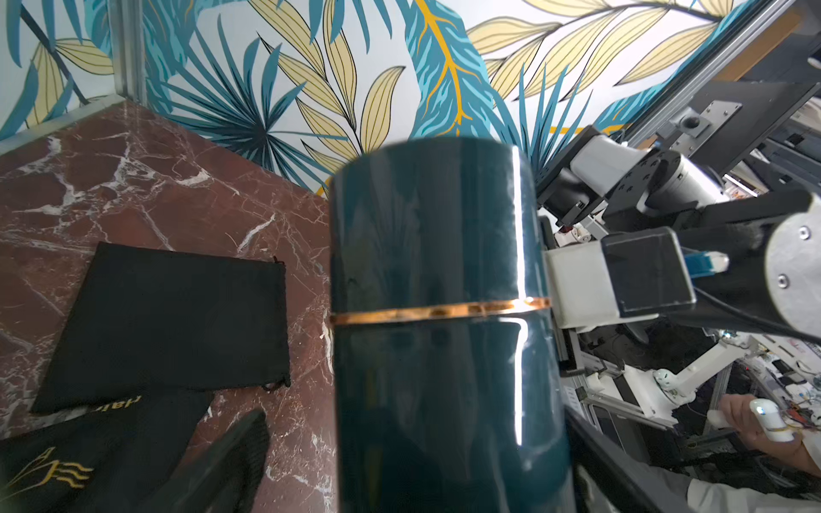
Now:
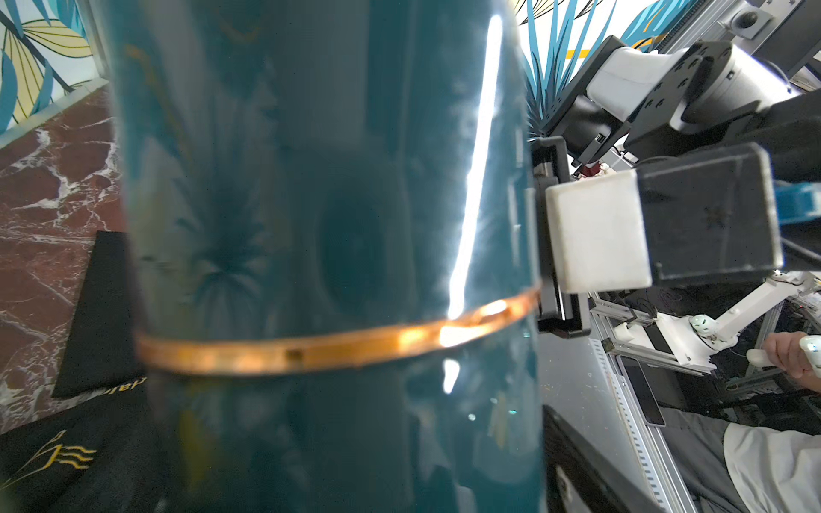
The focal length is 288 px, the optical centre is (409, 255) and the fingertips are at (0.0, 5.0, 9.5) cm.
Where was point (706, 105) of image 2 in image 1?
[663, 196]
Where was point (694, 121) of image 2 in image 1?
[654, 207]
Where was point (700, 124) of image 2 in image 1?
[658, 210]
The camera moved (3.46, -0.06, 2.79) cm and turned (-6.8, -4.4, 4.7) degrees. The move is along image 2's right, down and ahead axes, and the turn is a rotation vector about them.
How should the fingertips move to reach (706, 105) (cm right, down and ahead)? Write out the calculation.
In image 1: (663, 196)
Lens distortion: small, but non-square pixels can throw off triangulation
Depth by eye ≈ 17.8 cm
Right of the camera ≈ 18.4 cm
Down from the camera ≈ -8.7 cm
From the fingertips = (right, down, depth) − fingertips = (18.4, -8.7, 17.8) − (0.0, 5.0, 9.5) = (18.4, -13.7, 8.3) cm
Between the fingers? no
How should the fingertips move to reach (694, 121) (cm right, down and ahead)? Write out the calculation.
In image 1: (654, 207)
Lens distortion: small, but non-square pixels can throw off triangulation
Depth by eye ≈ 18.0 cm
Right of the camera ≈ 17.8 cm
Down from the camera ≈ -7.9 cm
From the fingertips = (right, down, depth) − fingertips = (17.8, -7.9, 18.0) − (0.0, 5.0, 9.5) = (17.8, -12.9, 8.5) cm
Between the fingers? no
